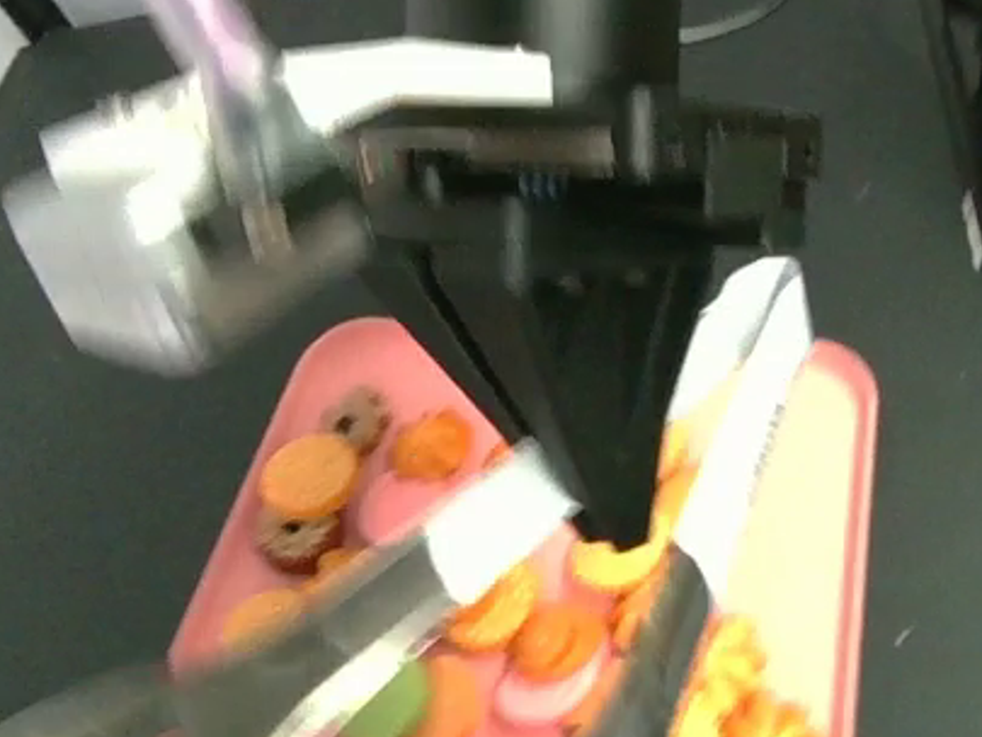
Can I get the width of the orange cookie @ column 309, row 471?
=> 4.9 centimeters
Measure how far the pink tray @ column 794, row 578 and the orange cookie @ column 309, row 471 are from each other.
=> 23.3 centimeters
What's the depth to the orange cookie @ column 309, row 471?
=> 50.9 centimeters
